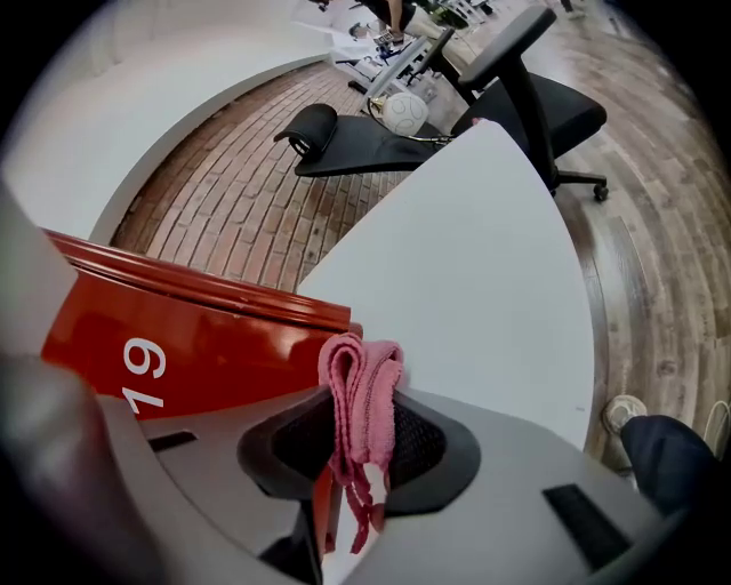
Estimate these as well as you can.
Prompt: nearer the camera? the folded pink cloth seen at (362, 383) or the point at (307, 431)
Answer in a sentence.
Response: Checking the folded pink cloth seen at (362, 383) against the point at (307, 431), the one with less depth is the point at (307, 431).

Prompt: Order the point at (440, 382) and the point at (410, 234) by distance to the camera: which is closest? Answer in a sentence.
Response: In this photo, of the point at (440, 382) and the point at (410, 234), the one closer to the camera is the point at (440, 382).

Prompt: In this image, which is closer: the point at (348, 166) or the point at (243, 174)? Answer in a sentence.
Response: Between the point at (348, 166) and the point at (243, 174), the one that comes first in depth is the point at (348, 166).

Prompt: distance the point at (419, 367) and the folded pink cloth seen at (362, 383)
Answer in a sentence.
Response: The segment joining the point at (419, 367) and the folded pink cloth seen at (362, 383) has a length of 41 millimeters.

